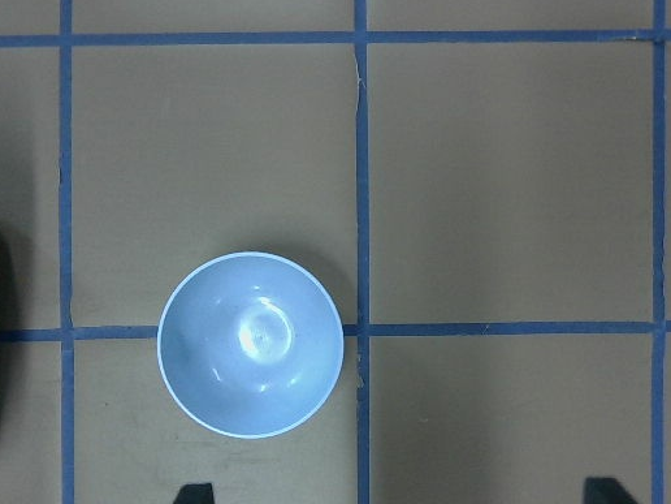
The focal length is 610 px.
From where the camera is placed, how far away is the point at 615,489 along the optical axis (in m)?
0.129

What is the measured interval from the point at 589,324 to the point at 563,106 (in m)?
0.175

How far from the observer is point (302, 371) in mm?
470

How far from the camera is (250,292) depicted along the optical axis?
472 millimetres

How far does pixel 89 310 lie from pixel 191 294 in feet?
0.317

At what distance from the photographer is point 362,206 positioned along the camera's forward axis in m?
0.484

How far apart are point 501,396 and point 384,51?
28.8cm

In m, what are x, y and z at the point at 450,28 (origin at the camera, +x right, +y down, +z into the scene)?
(0.090, -0.174, 0.478)

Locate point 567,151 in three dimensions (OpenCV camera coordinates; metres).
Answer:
(0.184, -0.079, 0.479)

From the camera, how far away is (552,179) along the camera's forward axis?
47.9 centimetres

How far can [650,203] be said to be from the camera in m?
0.478

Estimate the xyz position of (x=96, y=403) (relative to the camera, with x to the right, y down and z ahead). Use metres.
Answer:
(-0.190, 0.121, 0.488)

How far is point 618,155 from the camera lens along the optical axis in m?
0.478

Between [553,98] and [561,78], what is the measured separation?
0.053ft

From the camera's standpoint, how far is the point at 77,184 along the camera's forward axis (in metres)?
0.487

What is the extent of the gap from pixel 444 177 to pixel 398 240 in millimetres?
61

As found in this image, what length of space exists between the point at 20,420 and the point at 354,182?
326 millimetres

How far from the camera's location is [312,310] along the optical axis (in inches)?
18.27
